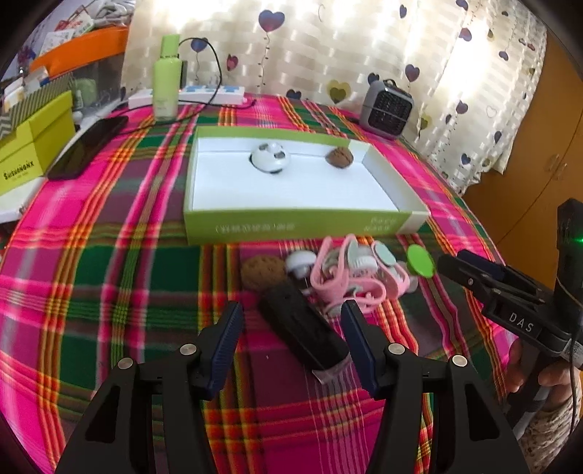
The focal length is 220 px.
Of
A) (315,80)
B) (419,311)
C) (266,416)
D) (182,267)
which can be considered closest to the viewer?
(266,416)

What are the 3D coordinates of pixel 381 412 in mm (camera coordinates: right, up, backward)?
(61, -111, -112)

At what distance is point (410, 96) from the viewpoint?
0.367m

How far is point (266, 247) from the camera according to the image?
175mm

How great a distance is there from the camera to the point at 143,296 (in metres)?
0.126

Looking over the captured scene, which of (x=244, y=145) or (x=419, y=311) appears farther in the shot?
(x=244, y=145)

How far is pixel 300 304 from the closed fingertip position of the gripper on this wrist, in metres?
0.006

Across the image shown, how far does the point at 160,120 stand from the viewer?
28.0 centimetres

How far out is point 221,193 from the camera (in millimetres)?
201

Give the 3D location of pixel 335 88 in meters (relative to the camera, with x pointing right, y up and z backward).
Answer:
(0.125, 0.456, -0.513)

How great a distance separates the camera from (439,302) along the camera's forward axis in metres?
0.183

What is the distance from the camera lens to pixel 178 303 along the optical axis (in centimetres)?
13.1

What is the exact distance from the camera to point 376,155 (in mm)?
281

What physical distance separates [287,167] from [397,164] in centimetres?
23.8

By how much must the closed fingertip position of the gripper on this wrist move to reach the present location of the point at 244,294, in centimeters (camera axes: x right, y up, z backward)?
(-3.1, 0.3, -1.7)

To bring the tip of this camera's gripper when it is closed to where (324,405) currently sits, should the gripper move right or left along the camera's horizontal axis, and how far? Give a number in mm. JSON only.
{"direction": "right", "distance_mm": 21}

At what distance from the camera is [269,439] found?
0.303ft

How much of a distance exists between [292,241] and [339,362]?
0.104m

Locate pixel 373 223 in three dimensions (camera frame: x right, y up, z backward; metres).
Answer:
(0.077, 0.023, -0.199)

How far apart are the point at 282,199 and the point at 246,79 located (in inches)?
17.97

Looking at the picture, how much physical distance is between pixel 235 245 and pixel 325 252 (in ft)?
0.223

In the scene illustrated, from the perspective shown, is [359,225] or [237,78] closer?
[359,225]

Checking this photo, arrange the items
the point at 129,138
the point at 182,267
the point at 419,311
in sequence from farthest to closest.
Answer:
the point at 129,138 → the point at 419,311 → the point at 182,267

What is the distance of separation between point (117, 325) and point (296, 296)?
122mm

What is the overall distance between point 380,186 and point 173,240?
0.851 ft

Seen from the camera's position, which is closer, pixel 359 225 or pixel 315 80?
pixel 359 225

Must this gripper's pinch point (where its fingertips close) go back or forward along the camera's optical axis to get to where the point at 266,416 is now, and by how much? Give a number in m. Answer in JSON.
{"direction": "back", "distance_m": 0.029}
